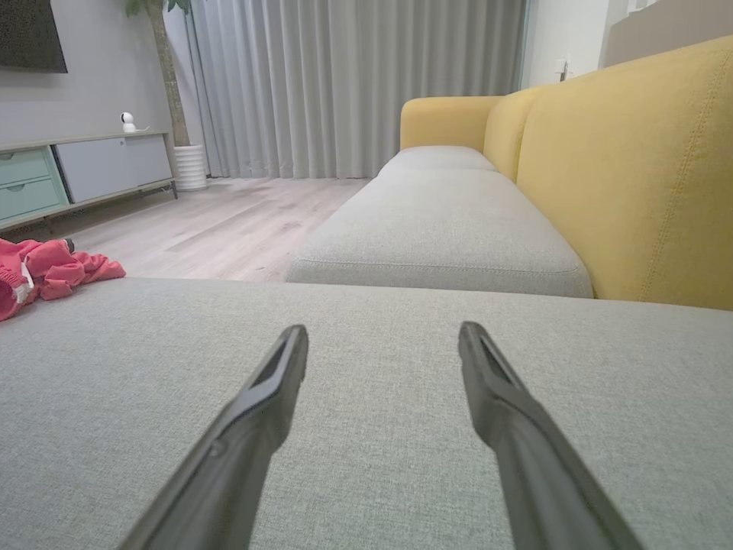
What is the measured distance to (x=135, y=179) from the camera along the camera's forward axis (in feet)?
8.742

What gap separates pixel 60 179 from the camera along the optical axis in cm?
213.8

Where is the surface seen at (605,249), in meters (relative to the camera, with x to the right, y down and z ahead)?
(0.412, -0.044, 0.638)

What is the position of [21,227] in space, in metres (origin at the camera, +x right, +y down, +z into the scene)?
(-1.921, -0.267, 2.113)

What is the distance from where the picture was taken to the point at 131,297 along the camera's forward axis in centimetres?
46.3

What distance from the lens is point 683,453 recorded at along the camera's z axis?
21.1 centimetres

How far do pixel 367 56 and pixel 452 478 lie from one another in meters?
3.899

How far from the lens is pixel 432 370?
288 millimetres

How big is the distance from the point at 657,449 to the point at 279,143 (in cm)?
411.5

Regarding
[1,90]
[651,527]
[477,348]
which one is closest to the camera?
[477,348]

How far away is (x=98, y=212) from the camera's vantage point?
2.764 metres

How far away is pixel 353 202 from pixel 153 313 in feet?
2.299

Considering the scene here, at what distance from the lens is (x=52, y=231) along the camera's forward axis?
7.378ft

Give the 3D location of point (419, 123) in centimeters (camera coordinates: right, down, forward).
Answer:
(38.7, -109.8, 281.5)

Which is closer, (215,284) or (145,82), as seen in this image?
(215,284)

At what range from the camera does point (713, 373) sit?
282mm

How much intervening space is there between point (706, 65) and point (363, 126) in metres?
3.470

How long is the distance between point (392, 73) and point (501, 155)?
2.141 m

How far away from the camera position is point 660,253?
0.531m

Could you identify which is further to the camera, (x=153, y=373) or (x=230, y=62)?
(x=230, y=62)

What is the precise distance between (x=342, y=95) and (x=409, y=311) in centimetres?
369.7

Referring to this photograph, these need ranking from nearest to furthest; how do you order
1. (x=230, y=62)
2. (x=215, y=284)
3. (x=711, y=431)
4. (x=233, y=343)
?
(x=711, y=431)
(x=233, y=343)
(x=215, y=284)
(x=230, y=62)

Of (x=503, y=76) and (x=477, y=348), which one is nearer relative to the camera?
(x=477, y=348)
